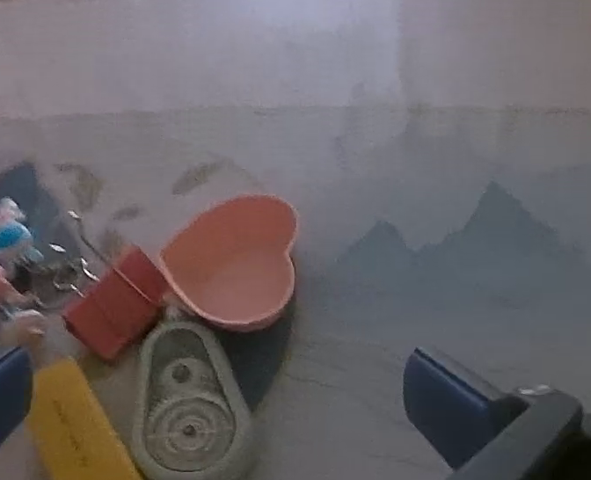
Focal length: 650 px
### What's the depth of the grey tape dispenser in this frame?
25.6 cm

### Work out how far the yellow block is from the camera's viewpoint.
23.1 cm

